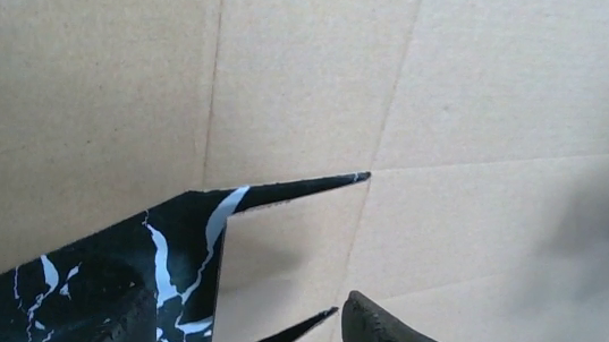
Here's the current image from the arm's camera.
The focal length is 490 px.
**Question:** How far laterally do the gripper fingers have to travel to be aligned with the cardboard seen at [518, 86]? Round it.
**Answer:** right: 4 in

